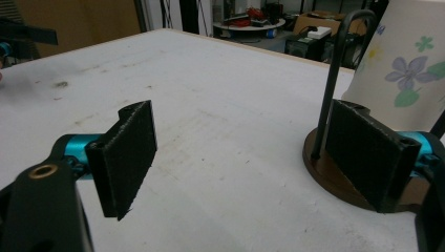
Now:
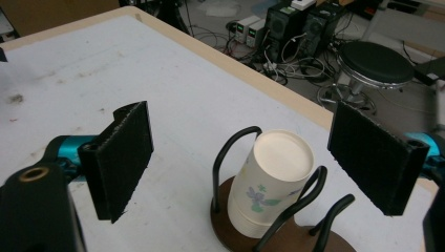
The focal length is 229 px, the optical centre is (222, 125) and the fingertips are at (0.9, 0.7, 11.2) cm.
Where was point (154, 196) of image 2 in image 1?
[226, 152]
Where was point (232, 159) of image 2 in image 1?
[307, 114]
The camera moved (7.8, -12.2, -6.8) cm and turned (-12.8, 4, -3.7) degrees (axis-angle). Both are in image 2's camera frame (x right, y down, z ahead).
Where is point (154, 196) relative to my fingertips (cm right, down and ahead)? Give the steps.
In image 1: (226, 152)
Lens distortion: small
With the camera's turn undone = (226, 152) rotated by (12.8, -4, 3.7) degrees = (210, 100)
Parallax in y = 100 - 196 = -96 px
Pixels from centre = 100 - 125 = -25 px
Depth = (focal length * move down - pixels from centre * move ahead) / parallax = (229 * (-12.2) - (-25) * (-6.8)) / (-96) = (-2793.8 - 170) / (-96) = -2963.8 / (-96) = 30.9 cm
Right of the camera = (x - centre x) * depth / focal length = (154 - 222) * 30.9 / 229 = -9.2 cm
Down from the camera = (y - centre y) * depth / focal length = (196 - 125) * 30.9 / 229 = 9.6 cm
Offset = (right, down, depth) - fingertips = (-9.2, 9.6, 30.9) - (0.9, 0.7, 11.2) = (-10.1, 8.9, 19.7) cm
Between the fingers? no
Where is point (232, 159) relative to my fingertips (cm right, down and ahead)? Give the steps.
In image 1: (307, 114)
Lens distortion: small
With the camera's turn undone = (307, 114) rotated by (12.8, -4, 3.7) degrees = (294, 67)
Parallax in y = 67 - 159 = -92 px
Pixels from centre = 67 - 125 = -58 px
Depth = (focal length * move down - pixels from centre * move ahead) / parallax = (229 * (-12.2) - (-58) * (-6.8)) / (-92) = (-2793.8 - 394.4) / (-92) = -3188.2 / (-92) = 34.7 cm
Right of the camera = (x - centre x) * depth / focal length = (232 - 222) * 34.7 / 229 = 1.5 cm
Down from the camera = (y - centre y) * depth / focal length = (159 - 125) * 34.7 / 229 = 5.2 cm
Offset = (right, down, depth) - fingertips = (1.5, 5.2, 34.7) - (0.9, 0.7, 11.2) = (0.6, 4.5, 23.5) cm
Between the fingers? no
